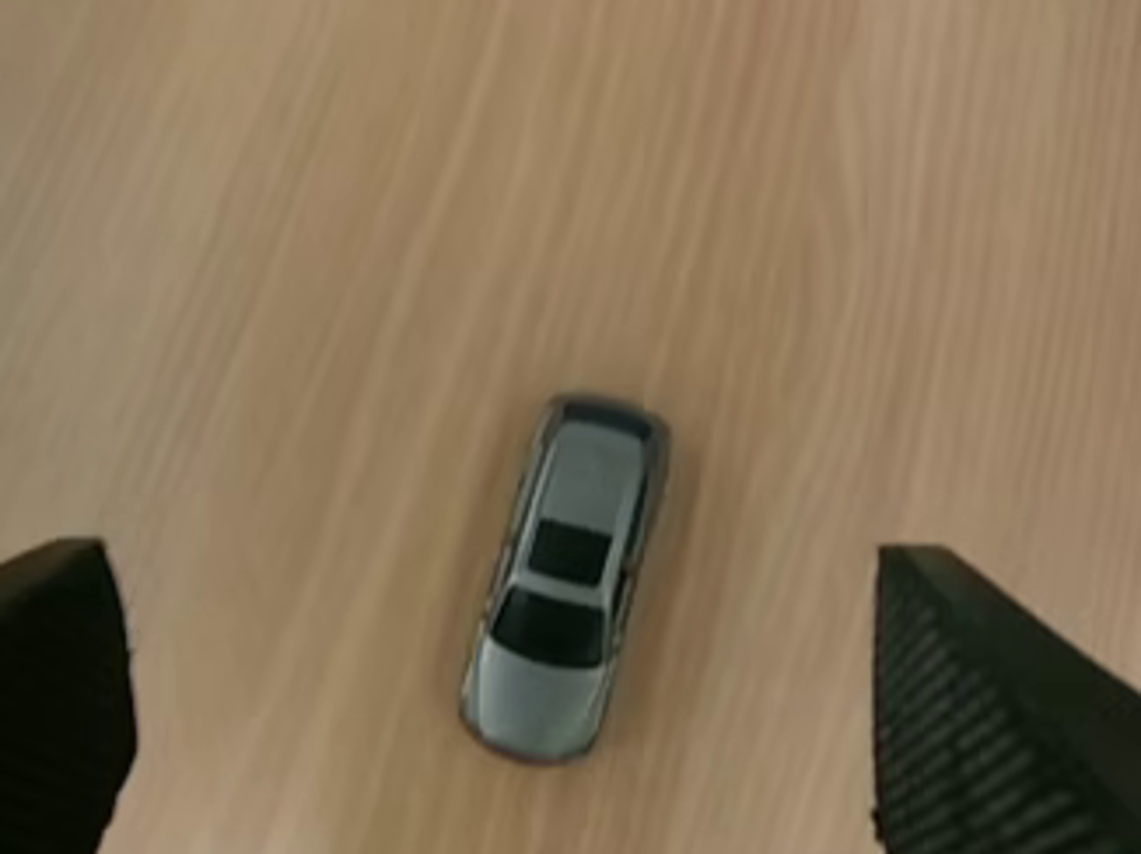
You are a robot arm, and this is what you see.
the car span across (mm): 25
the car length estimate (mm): 66
